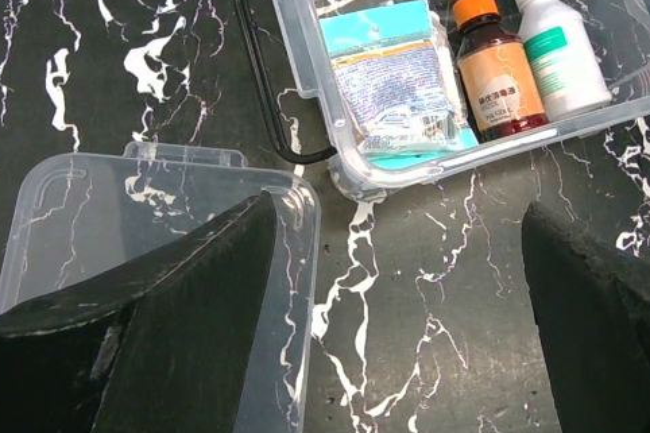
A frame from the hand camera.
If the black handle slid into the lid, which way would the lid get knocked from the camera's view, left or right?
Left

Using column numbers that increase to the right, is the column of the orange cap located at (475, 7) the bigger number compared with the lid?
Yes

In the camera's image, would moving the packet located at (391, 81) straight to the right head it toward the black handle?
No

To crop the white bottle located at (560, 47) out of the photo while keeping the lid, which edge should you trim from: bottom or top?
Top

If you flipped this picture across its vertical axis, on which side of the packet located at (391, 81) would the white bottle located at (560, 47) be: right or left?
Left

